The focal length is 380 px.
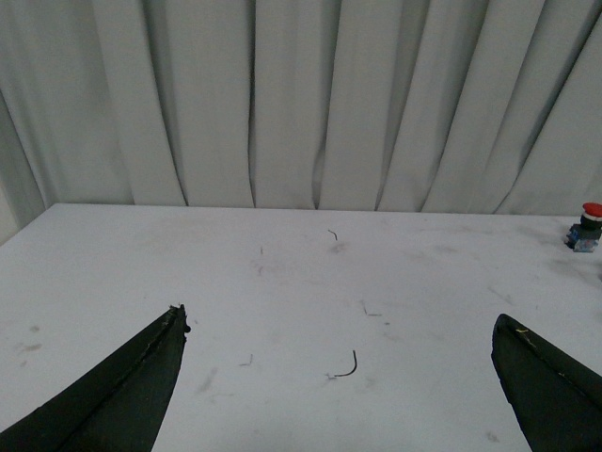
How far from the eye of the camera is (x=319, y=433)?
334 mm

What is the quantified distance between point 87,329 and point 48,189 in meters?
0.358

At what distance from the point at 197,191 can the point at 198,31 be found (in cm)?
26.2

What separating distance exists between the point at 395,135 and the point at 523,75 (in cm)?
19.9

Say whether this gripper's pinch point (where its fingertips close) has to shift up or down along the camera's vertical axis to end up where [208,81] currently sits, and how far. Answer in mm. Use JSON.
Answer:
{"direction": "up", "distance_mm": 240}

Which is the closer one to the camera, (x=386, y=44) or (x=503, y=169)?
(x=386, y=44)

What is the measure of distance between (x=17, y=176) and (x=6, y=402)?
1.311 ft

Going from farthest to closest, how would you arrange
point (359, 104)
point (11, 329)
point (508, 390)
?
point (359, 104) → point (11, 329) → point (508, 390)

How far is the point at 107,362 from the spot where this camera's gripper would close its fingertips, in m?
0.055

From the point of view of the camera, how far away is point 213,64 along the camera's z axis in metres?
0.532

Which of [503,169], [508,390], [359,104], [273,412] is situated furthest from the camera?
[503,169]

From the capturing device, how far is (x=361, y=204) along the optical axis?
0.691 m

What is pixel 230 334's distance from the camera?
431mm

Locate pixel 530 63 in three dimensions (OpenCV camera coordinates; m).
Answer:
(0.330, -0.241, 0.535)

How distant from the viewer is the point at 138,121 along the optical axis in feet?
1.886

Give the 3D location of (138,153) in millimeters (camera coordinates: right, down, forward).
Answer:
(-268, -126, 611)

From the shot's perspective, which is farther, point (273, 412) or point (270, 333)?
point (270, 333)

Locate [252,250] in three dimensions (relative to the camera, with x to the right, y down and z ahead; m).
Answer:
(-0.077, 0.029, 0.581)

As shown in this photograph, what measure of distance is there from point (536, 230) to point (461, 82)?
0.999ft

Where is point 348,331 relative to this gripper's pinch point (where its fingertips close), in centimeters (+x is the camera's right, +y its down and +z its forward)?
(4.6, 9.7, 34.0)

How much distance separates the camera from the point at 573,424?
2.90 inches

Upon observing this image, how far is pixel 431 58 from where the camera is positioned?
0.534 m

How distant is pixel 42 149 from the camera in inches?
24.19

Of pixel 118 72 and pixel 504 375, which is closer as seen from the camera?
pixel 504 375

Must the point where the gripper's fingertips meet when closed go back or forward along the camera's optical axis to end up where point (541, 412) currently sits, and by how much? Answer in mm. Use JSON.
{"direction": "back", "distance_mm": 20}

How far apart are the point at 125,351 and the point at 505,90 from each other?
0.623 m

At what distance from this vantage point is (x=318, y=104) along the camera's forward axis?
57.1cm
